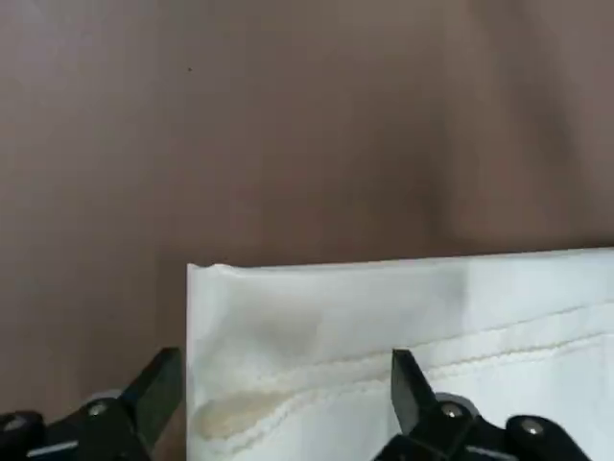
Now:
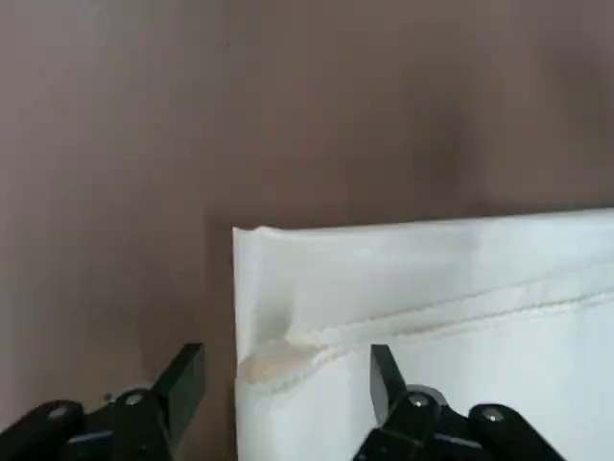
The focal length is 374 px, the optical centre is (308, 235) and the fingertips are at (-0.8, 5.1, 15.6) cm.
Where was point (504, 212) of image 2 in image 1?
[476, 250]
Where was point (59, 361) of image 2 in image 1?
out of view
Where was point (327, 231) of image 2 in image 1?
[293, 270]
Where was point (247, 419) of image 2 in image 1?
out of view
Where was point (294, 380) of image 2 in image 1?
[257, 432]
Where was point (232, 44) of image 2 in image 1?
[194, 70]
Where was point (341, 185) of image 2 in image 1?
[306, 221]
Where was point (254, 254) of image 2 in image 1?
[209, 292]
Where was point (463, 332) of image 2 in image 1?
[441, 377]
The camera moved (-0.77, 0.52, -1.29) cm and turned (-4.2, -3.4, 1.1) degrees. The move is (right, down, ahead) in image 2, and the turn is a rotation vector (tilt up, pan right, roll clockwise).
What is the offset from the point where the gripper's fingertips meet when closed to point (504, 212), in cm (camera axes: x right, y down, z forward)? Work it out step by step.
In image 1: (476, 250)
Lens distortion: small
With the camera's turn undone = (476, 250) rotated by (4.2, 3.4, -1.1) degrees = (503, 219)
Parallax in y = 219 − 212 = 7 px, too small to triangulate
Depth by eye ≈ 22.7 cm
Right of the camera = (x − centre x) × depth / focal length = (504 − 308) × 22.7 / 374 = 11.9 cm
Down from the camera = (y − centre y) × depth / focal length = (212 − 235) × 22.7 / 374 = -1.4 cm
Offset = (right, down, depth) − fingertips = (11.9, -1.4, 22.7) − (-0.8, 5.1, 15.6) = (12.7, -6.5, 7.1) cm
If I closed now, would that point be between the fingertips? no
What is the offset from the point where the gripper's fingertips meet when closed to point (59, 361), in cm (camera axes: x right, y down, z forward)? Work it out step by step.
In image 1: out of view, so can't triangulate
Depth by eye ≈ 16.7 cm
Right of the camera ≈ -11.3 cm
Down from the camera ≈ 5.7 cm
Offset = (right, down, depth) − fingertips = (-11.3, 5.7, 16.7) − (-0.8, 5.1, 15.6) = (-10.5, 0.6, 1.1) cm
If I closed now, would that point be between the fingertips? no
